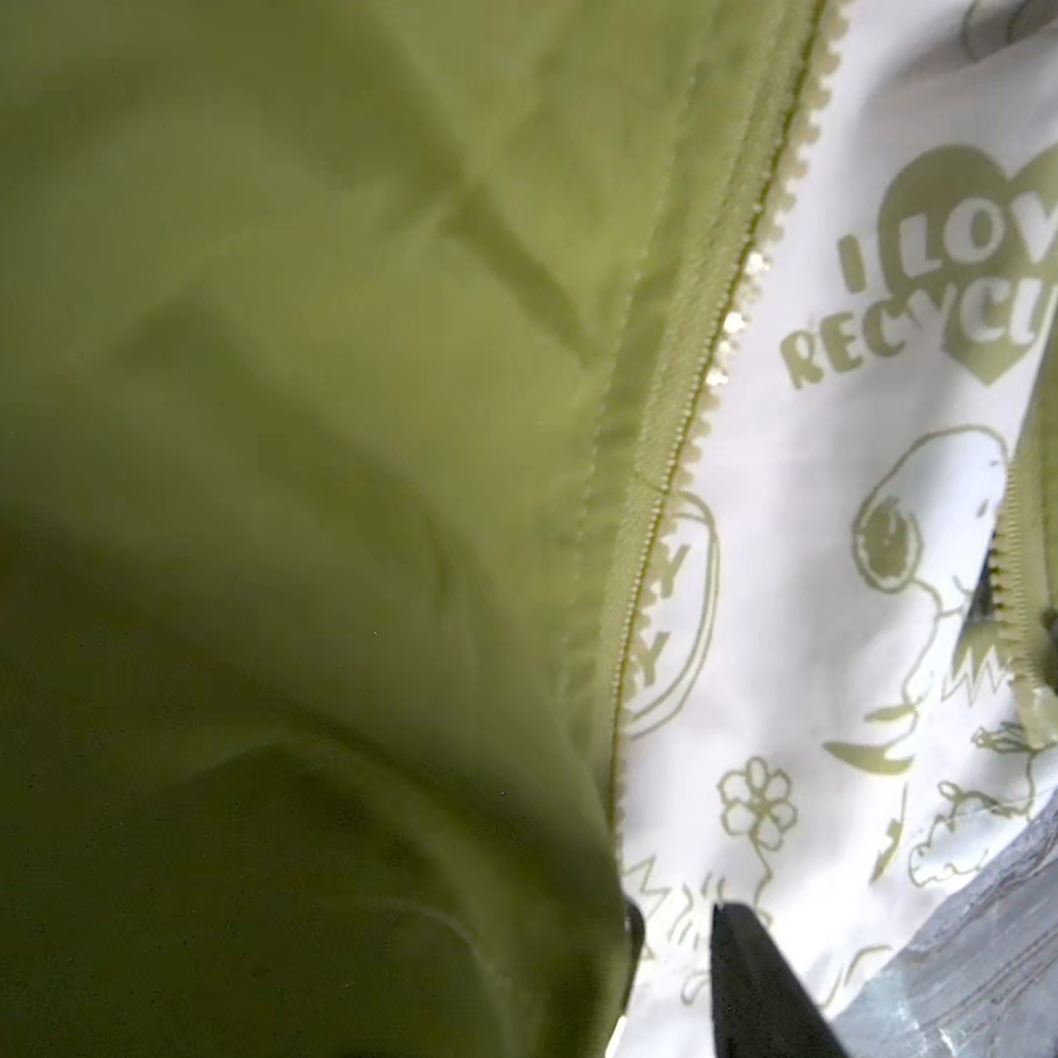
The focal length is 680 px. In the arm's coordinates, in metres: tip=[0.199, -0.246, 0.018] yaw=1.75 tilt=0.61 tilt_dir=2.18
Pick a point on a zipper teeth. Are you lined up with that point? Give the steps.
Zipper teeth: pixel (815, 81)
Going straight down, the gripper lands at: (574, 923)
Error right in the picture: about 0.033 m
Error up in the picture: about 0.106 m
Picture right, in the arm's axes = (cos(yaw), sin(yaw)) = (cos(1.75), sin(1.75)) = (-0.178, 0.984)
Picture up, in the arm's axes = (-sin(yaw), cos(yaw)) = (-0.984, -0.178)
Move = error right * picture right + error up * picture up = 0.033 * (-0.178, 0.984) + 0.106 * (-0.984, -0.178) = (-0.110, 0.014) m
Goal = tip + move = (0.199, -0.246) + (-0.110, 0.014) = (0.089, -0.232) m
Distance to move = sqrt((-0.110)^2 + 0.014^2) = 0.111 m
Lined up (within 0.02 m)? 0.111 >= 0.02, so no
